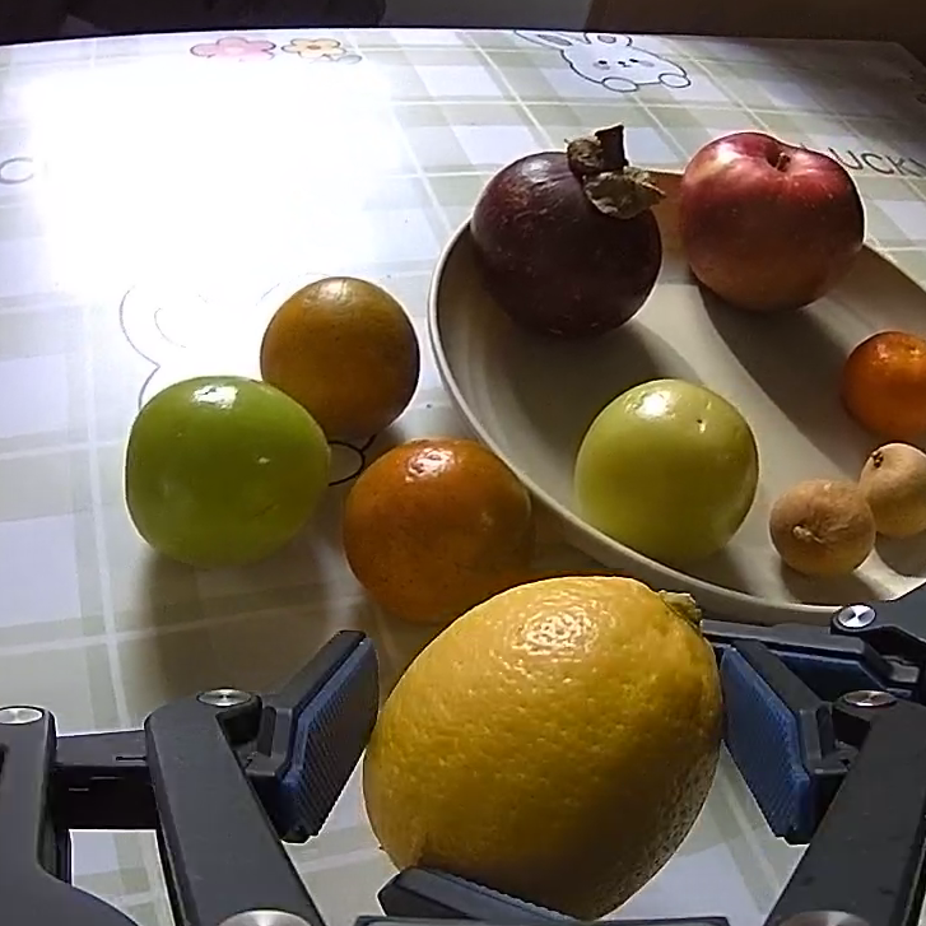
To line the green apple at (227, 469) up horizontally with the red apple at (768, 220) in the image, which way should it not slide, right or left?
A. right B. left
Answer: B
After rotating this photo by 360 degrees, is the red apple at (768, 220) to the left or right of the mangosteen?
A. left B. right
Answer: B
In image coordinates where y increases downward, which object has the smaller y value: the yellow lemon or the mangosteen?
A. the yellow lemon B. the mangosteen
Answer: B
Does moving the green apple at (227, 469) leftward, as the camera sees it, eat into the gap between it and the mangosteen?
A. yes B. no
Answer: B
